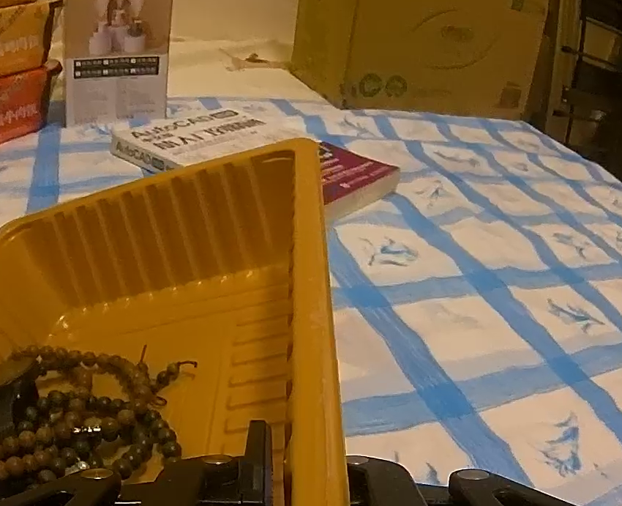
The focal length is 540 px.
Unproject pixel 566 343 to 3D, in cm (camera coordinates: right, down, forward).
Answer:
(19.7, 6.5, 38.4)

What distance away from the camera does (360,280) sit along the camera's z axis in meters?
0.415

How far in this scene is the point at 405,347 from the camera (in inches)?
13.84

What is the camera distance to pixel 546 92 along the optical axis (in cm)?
140.0

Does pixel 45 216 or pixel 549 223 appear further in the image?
pixel 549 223

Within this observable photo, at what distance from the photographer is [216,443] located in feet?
0.621

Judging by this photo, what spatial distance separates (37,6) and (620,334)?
27.27 inches

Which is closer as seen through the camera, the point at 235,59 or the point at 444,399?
the point at 444,399

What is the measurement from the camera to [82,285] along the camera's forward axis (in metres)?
0.296

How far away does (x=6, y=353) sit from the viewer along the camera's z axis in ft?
0.782

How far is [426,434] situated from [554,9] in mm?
1390

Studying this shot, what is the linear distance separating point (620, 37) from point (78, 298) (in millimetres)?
1762

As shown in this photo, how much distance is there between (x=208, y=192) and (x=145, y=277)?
0.061m

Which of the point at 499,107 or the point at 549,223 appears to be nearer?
the point at 549,223

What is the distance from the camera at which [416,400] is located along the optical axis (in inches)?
12.13

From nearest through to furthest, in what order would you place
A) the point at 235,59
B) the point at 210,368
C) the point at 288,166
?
1. the point at 210,368
2. the point at 288,166
3. the point at 235,59

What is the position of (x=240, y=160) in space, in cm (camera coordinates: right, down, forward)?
(-3.5, -4.6, 27.1)

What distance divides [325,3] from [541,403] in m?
0.782

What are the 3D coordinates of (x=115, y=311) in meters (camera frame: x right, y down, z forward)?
(-0.108, 0.031, 0.290)

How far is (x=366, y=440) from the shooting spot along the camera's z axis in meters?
0.276

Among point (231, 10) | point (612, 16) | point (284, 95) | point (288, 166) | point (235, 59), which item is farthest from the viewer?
point (612, 16)

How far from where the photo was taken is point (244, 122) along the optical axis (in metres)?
0.645

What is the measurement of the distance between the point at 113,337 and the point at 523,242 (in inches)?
16.22
